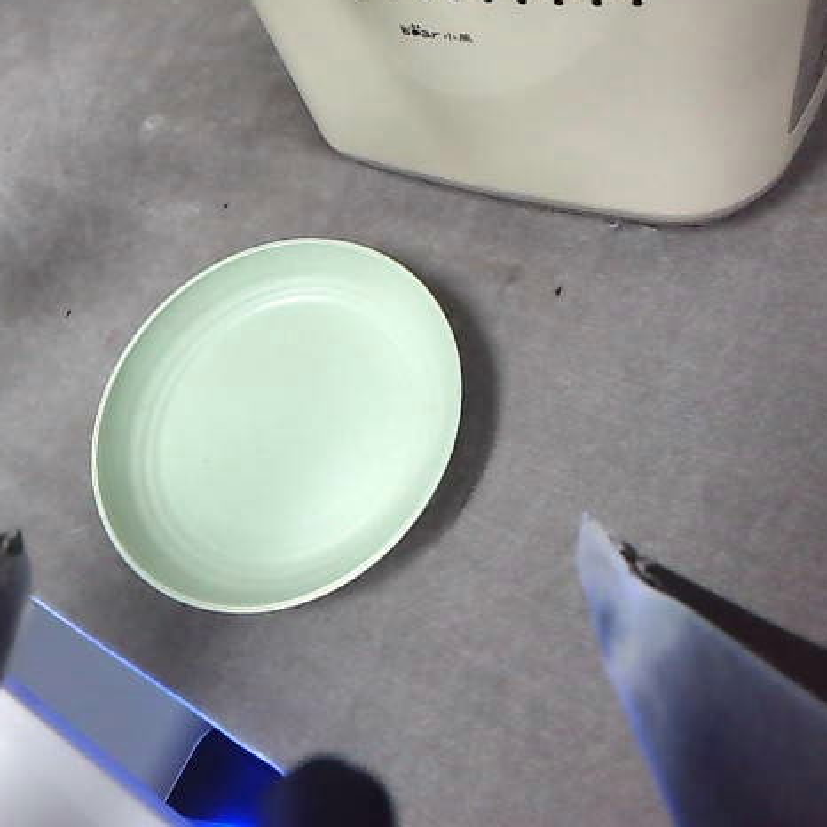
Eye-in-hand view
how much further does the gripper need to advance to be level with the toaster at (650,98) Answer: Around 0.209 m forward.
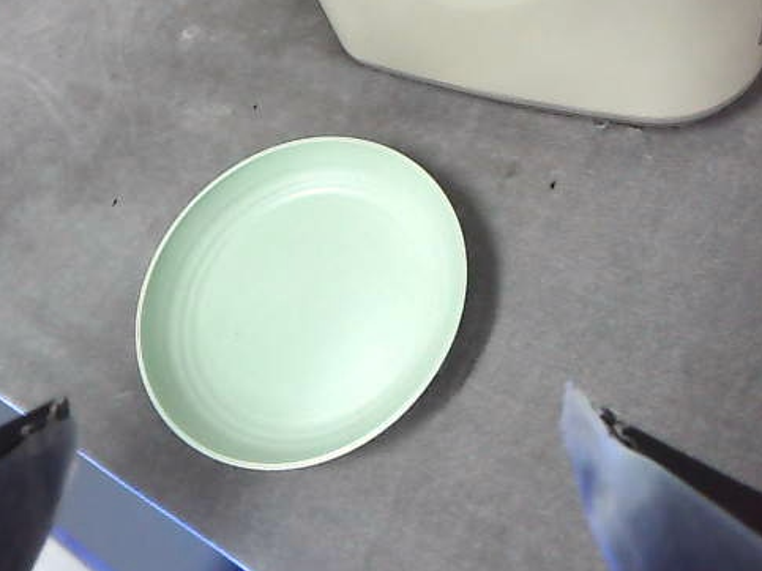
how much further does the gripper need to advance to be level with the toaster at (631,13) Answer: Around 0.208 m forward.
